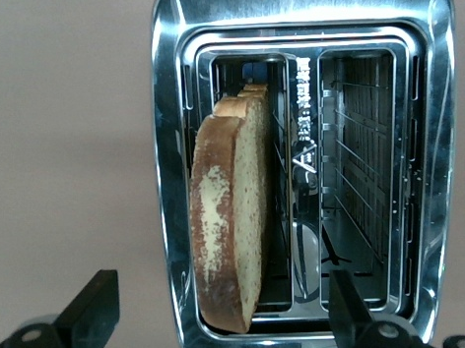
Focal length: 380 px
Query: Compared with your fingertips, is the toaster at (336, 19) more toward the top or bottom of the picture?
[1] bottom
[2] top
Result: 2
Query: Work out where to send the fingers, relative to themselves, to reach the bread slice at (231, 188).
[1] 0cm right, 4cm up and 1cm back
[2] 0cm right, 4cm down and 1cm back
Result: 1
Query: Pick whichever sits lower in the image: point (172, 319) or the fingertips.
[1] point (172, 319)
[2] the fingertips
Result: 1
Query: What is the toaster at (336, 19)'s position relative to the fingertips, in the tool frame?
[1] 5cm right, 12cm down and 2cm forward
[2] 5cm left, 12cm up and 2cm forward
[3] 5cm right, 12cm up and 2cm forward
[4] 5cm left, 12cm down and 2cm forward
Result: 3
